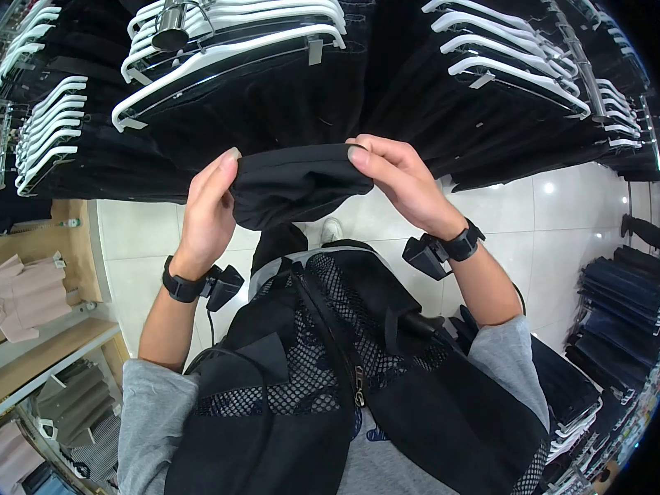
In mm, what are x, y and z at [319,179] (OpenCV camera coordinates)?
(-10, -69, 250)

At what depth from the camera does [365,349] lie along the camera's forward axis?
0.816 ft

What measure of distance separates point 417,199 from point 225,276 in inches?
9.12

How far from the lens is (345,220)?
1335 millimetres

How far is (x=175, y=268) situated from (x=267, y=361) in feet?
0.477

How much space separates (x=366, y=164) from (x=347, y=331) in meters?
0.182

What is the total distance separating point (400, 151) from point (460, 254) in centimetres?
14.2

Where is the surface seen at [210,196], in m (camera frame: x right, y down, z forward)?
(-0.103, -0.045, 0.198)

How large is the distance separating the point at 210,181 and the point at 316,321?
201 millimetres

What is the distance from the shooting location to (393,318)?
28.5 cm

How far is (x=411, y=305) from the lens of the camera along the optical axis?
0.342 meters

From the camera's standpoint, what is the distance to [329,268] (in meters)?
0.365

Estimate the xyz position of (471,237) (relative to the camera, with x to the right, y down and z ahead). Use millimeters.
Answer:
(166, -12, 263)

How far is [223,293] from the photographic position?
28.6 cm

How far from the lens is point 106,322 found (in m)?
1.389

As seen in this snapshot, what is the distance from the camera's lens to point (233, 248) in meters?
1.318

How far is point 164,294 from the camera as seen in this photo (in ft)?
0.826
